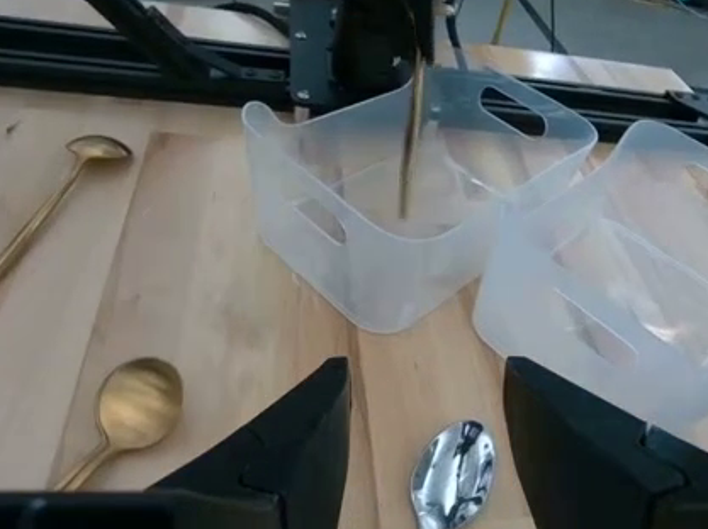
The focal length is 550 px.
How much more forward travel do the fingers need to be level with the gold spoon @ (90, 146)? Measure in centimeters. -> Approximately 27.5 cm.
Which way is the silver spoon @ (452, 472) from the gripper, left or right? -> Right.
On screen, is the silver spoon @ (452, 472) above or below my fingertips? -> Below.
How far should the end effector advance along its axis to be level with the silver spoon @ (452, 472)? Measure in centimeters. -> Approximately 10.9 cm.
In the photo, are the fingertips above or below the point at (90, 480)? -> Above.
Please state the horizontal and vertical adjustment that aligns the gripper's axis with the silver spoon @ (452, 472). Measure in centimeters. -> Right 2.1 cm, down 11.3 cm.
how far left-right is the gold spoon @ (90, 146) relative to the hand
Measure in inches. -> Left 8.1 in.
